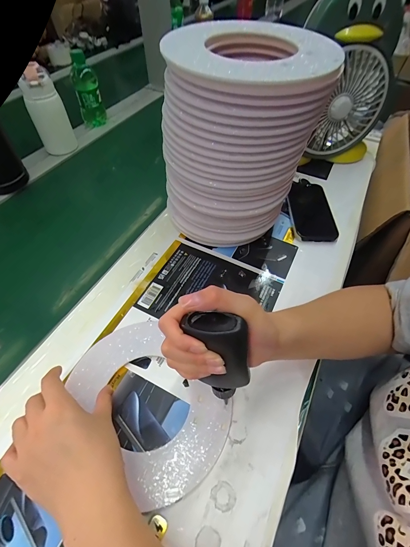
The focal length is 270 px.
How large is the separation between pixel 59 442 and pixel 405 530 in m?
0.283

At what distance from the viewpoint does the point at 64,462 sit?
0.731ft

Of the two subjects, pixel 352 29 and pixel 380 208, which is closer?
pixel 352 29

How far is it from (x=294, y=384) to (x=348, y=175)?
51.4cm

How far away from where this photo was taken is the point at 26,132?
609 mm

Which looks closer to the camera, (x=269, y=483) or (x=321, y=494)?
(x=269, y=483)

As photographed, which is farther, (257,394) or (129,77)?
(129,77)

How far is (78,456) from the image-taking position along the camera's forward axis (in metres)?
0.225

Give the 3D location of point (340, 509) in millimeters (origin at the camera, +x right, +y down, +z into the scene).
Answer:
(167, 291, 337)

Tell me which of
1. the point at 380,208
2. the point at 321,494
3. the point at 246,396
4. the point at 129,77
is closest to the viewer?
the point at 246,396

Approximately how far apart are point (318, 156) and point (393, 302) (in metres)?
0.405

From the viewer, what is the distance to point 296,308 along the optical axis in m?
0.304

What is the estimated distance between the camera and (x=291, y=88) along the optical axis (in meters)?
0.255

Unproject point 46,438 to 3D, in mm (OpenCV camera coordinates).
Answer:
(-134, 139, 231)

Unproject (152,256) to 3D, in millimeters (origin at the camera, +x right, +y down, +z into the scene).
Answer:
(-89, -29, 458)

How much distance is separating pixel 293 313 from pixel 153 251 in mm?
263

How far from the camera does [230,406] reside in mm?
318

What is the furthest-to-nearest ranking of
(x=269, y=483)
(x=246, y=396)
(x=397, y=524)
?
(x=246, y=396) → (x=269, y=483) → (x=397, y=524)

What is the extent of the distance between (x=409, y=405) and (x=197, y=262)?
1.046ft

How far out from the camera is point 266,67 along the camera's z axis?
27.9 cm

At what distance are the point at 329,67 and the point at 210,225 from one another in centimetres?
23.5

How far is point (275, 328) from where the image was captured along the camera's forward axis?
0.245m

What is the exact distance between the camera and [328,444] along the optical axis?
44.0 centimetres
